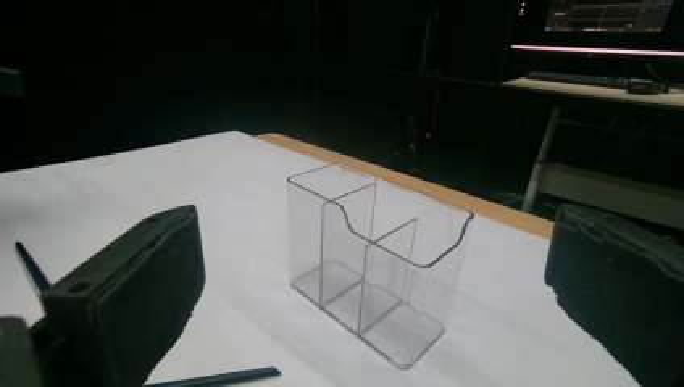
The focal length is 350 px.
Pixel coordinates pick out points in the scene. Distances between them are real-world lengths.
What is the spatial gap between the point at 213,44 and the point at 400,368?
1.296 metres

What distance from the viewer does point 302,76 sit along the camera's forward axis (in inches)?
60.84

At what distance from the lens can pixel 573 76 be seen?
4.323 feet

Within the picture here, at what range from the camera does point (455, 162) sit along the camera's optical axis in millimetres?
1913

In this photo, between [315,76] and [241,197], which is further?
[315,76]

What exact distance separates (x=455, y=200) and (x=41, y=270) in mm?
502

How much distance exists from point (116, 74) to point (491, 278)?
114.4 cm

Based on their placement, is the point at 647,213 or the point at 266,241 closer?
the point at 266,241

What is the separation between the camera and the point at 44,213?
0.403 m

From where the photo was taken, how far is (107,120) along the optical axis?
103.3cm

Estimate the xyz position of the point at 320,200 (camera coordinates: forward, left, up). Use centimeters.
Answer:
(24.8, 1.5, -0.5)

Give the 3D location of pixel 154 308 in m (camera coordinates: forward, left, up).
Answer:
(0.065, 0.035, -0.022)

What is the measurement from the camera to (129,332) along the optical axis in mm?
59

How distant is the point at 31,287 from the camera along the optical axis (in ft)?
0.956

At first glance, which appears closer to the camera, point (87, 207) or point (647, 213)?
point (87, 207)

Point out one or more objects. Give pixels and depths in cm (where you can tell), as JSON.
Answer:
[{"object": "brush handle", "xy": [216, 378]}, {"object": "keyboard", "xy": [581, 79], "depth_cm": 126.6}, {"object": "monitor", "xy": [604, 16], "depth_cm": 127.3}, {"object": "organizer", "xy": [376, 262], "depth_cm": 22.2}]

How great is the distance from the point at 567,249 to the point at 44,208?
20.61 inches

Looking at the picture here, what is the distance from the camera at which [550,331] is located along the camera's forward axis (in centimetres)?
27.5
